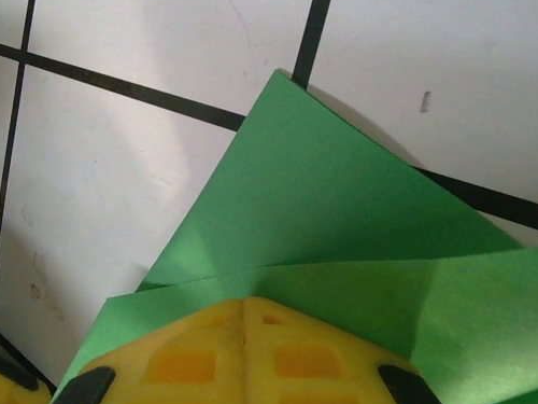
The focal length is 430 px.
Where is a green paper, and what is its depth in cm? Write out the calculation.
Location: (302, 190)
Edge pixels: (311, 96), (329, 261)
Size in pixels = √((329 − 311)² + (261 − 96)²) = 166 px
True size ≈ 3.3 cm
Depth = focal length × true size / size in pixels = 430 × 3.3 / 166 = 8.5 cm
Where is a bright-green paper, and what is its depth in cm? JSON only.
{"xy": [310, 219], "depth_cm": 8.5}
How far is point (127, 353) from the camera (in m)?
0.068
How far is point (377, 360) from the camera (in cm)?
6.4
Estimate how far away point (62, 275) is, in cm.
13.2
